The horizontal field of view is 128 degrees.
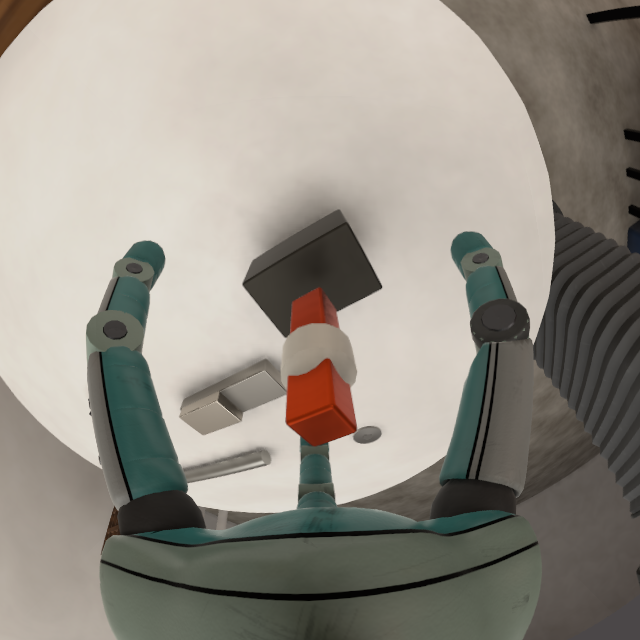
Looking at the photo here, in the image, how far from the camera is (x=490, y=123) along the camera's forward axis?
199 mm

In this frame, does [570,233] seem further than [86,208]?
Yes

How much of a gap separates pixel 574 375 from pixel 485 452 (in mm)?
703

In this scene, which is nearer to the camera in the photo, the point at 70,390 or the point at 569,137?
the point at 70,390

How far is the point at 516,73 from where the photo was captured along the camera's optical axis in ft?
2.030

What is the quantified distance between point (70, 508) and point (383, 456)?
1.235 metres

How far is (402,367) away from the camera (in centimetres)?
36.3

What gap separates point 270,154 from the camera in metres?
0.219

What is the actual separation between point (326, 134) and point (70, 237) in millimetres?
307

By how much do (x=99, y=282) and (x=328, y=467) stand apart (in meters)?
0.325

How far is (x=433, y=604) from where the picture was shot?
0.66 inches

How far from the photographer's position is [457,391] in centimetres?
40.2

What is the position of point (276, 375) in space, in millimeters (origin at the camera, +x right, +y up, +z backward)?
(-53, -68, -343)

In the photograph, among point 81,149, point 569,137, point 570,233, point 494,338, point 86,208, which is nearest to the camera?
point 494,338

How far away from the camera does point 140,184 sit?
0.219 metres

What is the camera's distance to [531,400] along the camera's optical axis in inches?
2.08

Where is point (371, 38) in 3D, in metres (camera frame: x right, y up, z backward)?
(0.045, 0.244, -0.159)

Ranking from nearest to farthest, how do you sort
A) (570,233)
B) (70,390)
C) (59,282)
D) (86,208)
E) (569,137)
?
1. (86,208)
2. (59,282)
3. (70,390)
4. (570,233)
5. (569,137)

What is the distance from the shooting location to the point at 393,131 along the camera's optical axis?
210 millimetres

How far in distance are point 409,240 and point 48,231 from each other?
426 mm

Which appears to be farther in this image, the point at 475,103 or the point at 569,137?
the point at 569,137

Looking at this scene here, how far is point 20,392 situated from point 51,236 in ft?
1.590

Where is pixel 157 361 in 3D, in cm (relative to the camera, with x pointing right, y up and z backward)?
(-21.9, -5.6, -34.0)
